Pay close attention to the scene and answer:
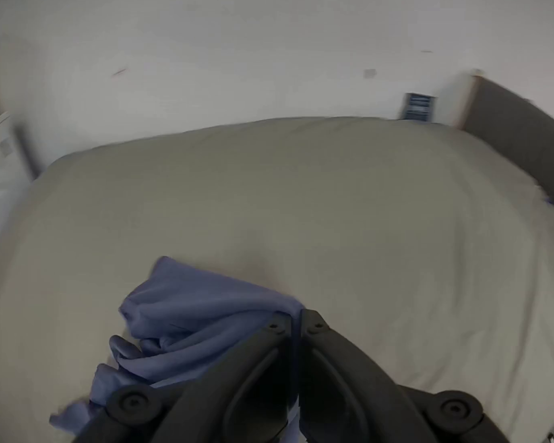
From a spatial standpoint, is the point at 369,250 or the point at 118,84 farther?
the point at 118,84

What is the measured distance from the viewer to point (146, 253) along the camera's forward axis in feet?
1.25

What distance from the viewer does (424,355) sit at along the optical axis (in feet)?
0.81

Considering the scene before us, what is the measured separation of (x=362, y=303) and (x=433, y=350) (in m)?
0.14

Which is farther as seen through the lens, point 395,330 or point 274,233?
point 274,233

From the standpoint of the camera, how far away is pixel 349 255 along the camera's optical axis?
38.1 cm

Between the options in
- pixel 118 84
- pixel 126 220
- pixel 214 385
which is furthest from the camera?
pixel 118 84

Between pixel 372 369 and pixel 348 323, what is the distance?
262mm

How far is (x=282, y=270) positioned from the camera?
36.1 cm

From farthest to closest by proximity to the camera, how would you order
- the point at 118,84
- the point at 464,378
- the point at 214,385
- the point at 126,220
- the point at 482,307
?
the point at 118,84
the point at 126,220
the point at 482,307
the point at 464,378
the point at 214,385

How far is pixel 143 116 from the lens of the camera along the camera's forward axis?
658 millimetres

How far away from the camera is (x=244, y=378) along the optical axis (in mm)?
63

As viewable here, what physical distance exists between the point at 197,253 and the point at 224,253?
0.162ft

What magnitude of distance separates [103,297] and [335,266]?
1.339ft

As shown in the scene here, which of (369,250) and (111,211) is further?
(111,211)

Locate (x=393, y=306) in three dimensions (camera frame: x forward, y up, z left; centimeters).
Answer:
(30.8, -13.4, -17.9)

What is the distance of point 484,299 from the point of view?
29.1 cm

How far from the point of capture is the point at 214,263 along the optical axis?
0.37 m

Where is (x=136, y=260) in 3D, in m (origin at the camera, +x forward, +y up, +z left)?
(0.370, -0.071, 0.260)

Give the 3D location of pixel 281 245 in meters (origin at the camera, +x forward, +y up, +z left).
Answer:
(0.400, -0.041, -0.007)

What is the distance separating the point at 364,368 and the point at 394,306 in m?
0.30

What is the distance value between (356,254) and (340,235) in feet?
0.16

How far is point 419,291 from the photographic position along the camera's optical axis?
322 mm
